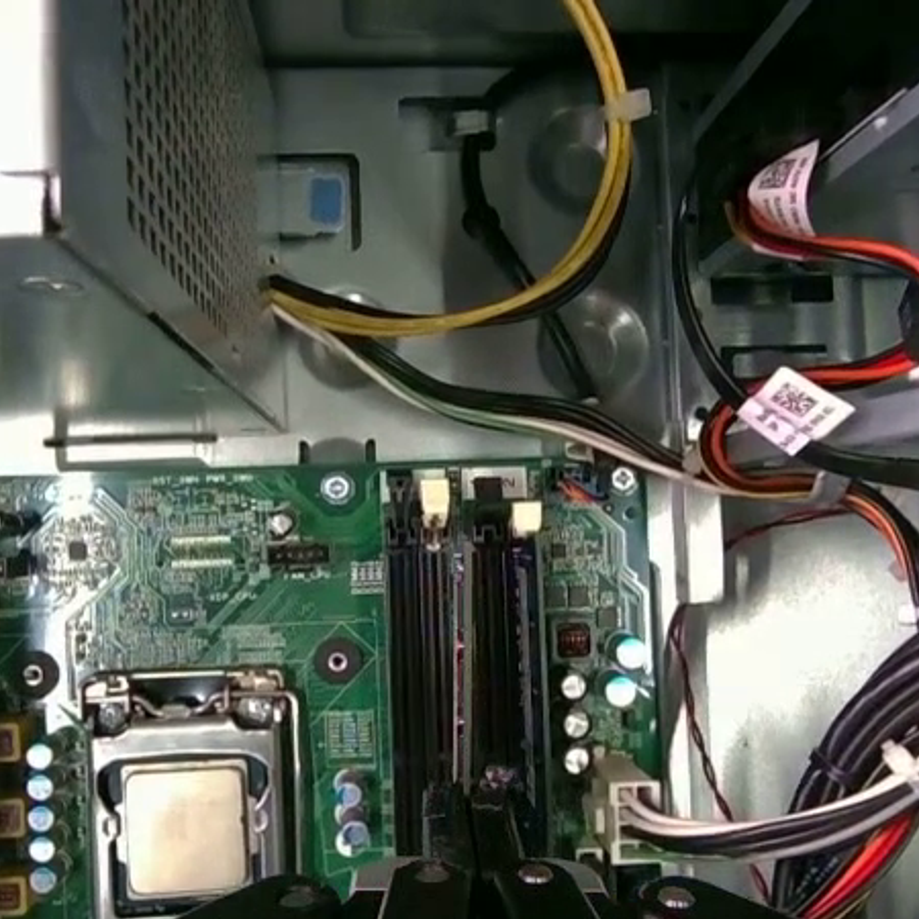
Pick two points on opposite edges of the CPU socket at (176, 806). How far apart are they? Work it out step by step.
Physical span ~ 5.0 cm
Edge pixels: (90, 811), (300, 799)
Span in the image = sqrt((300 - 90)**2 + (811 - 799)**2) = 210 px
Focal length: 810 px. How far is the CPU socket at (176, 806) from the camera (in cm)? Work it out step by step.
Distance from the camera = focal length * physical span / span in the image = 810 * 5.0 / 210 = 19.3 cm
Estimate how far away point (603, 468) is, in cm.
20.4
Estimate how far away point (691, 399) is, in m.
0.215
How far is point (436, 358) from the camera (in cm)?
21.6
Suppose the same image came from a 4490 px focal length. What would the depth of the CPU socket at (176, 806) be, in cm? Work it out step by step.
Distance from the camera = focal length * physical span / span in the image = 4490 * 5.0 / 210 = 106.9 cm
